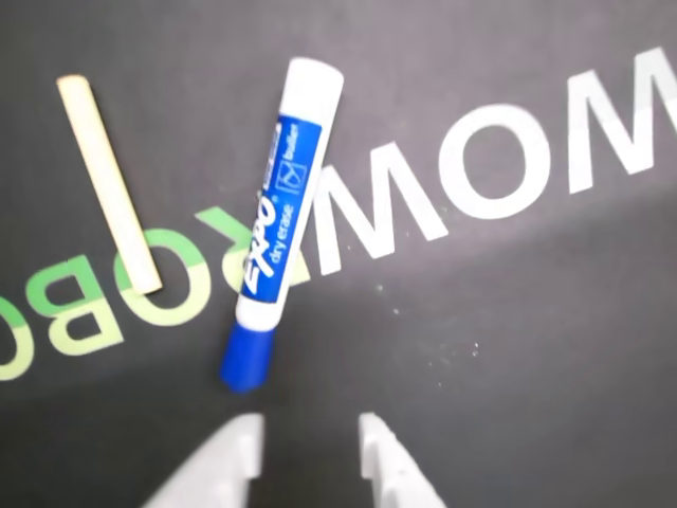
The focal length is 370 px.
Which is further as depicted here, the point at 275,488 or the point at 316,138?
the point at 275,488

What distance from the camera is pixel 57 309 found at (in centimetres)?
15.1

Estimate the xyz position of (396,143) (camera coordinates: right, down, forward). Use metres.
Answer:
(0.021, -0.042, 0.132)

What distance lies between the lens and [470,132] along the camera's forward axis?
0.130 m

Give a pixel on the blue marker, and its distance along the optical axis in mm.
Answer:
(280, 222), 123 mm

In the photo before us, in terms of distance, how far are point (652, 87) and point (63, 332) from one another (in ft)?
0.791

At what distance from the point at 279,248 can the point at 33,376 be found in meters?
0.129

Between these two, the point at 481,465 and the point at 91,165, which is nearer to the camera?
the point at 91,165

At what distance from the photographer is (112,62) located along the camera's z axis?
0.132 m

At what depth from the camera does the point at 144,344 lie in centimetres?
15.3

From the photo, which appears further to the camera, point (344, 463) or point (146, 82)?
point (344, 463)

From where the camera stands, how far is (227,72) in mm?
131

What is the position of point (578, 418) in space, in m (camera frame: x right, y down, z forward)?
(0.099, 0.065, 0.151)

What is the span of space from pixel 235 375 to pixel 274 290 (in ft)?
0.117

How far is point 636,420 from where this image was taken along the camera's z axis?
0.491 feet

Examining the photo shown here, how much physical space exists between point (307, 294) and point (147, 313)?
6.6 cm

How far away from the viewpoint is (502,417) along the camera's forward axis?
152 millimetres

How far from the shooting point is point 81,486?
6.67 inches
